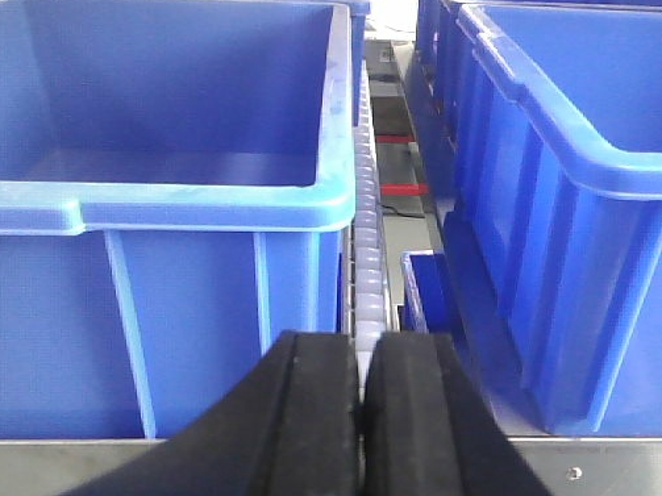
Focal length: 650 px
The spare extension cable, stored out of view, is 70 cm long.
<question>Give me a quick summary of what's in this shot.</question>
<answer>Blue plastic bins sit either side of a narrow gap with a ribbed metallic strip running along it, and dark gripper fingers show at the bottom.</answer>
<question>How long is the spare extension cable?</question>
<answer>70 cm</answer>
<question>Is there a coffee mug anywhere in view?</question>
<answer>No, no mug.</answer>
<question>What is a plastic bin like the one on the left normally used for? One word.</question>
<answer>Storage</answer>
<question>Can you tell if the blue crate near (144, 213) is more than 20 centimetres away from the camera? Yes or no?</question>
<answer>Yes.</answer>
